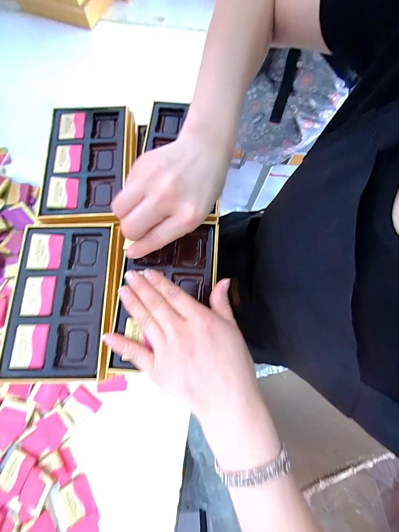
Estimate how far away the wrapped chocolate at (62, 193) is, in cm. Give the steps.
Edge pixels: (47, 193), (78, 193)
Physical span ≈ 3.6 cm
Apparent span = 78 - 47 = 31 px
Focal length ≈ 220 px
Depth = focal length * physical span / apparent span = 220 * 3.6 / 31 = 25.5 cm
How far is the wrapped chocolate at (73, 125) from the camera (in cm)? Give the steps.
Edge pixels: (72, 112), (72, 139)
Physical span ≈ 3.4 cm
Apparent span = 139 - 112 = 27 px
Depth = focal length * physical span / apparent span = 220 * 3.4 / 27 = 27.7 cm
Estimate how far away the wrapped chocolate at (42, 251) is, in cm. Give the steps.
Edge pixels: (28, 251), (62, 251)
Physical span ≈ 3.7 cm
Apparent span = 62 - 28 = 34 px
Depth = focal length * physical span / apparent span = 220 * 3.7 / 34 = 23.9 cm
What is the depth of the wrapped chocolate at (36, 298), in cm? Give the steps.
Edge pixels: (38, 276), (38, 316)
Physical span ≈ 4.1 cm
Apparent span = 316 - 276 = 40 px
Depth = focal length * physical span / apparent span = 220 * 4.1 / 40 = 22.5 cm
